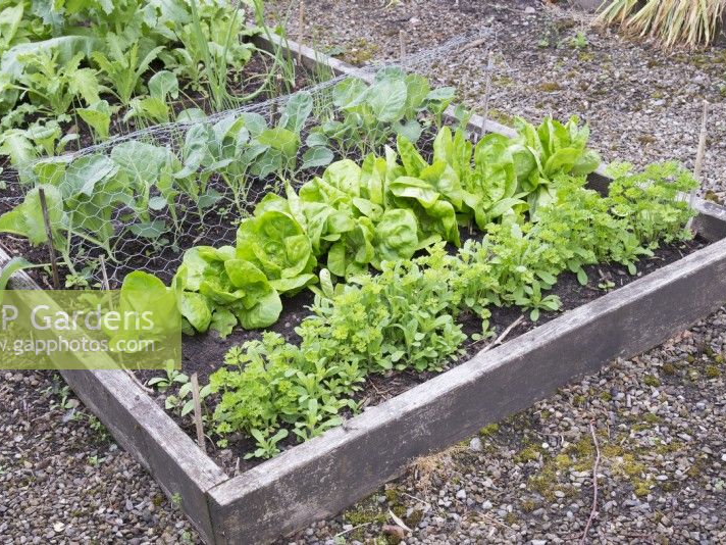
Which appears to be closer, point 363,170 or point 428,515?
point 428,515

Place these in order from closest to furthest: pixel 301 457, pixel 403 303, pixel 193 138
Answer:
pixel 301 457 → pixel 403 303 → pixel 193 138

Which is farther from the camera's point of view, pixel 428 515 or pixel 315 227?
pixel 315 227

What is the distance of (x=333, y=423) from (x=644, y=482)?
0.94 metres

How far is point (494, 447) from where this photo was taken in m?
2.74

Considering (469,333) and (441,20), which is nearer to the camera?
(469,333)

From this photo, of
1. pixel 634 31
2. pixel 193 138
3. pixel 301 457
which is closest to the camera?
pixel 301 457

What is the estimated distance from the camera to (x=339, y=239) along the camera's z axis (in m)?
3.10

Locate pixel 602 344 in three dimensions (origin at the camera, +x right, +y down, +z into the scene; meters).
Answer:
(0.79, 0.24, 2.96)

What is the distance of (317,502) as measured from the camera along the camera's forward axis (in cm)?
245

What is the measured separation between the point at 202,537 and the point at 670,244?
1.99 m

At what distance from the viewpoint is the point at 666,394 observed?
9.72 feet

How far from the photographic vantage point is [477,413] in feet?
8.94

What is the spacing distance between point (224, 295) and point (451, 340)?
0.74m

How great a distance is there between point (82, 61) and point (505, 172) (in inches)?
92.5

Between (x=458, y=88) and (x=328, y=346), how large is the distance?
2.68 meters

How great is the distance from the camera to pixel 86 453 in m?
2.82

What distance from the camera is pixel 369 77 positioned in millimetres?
4396

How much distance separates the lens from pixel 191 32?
14.5 ft

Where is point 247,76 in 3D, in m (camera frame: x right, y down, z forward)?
(-0.62, -1.05, 4.76)

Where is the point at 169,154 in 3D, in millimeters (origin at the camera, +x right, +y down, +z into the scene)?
(-710, -432, 3274)

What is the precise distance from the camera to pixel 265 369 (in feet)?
8.76

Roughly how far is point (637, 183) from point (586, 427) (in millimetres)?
1006
